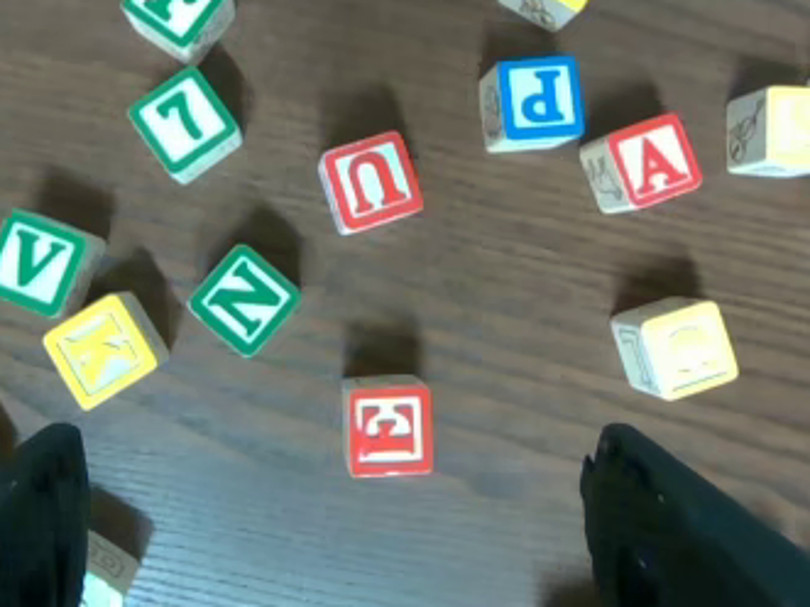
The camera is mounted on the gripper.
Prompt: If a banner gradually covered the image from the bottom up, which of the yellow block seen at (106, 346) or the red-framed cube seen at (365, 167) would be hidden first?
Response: The yellow block

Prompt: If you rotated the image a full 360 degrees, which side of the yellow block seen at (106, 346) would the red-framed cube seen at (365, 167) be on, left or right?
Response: Right

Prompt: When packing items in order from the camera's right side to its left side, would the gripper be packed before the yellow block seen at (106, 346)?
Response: Yes

